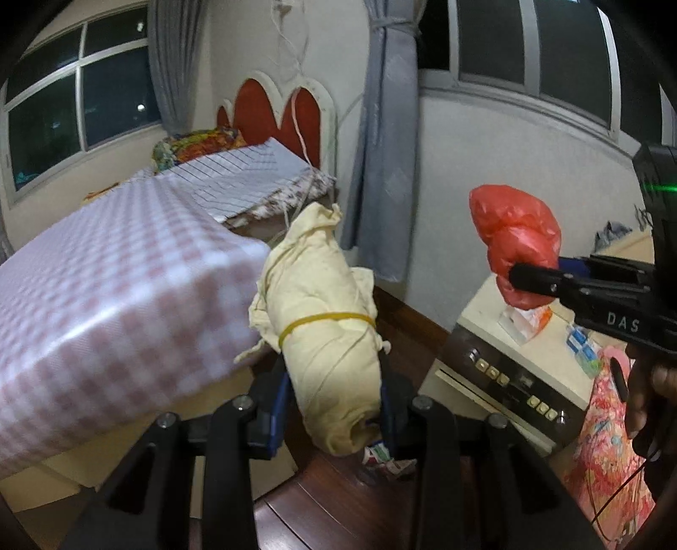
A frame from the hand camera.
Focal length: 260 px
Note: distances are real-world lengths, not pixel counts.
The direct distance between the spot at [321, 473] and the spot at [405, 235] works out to 762mm.
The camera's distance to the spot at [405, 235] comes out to 763mm.
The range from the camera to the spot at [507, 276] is 148mm.
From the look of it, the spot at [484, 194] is 155mm from the camera.
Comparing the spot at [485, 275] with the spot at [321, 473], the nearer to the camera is the spot at [321, 473].
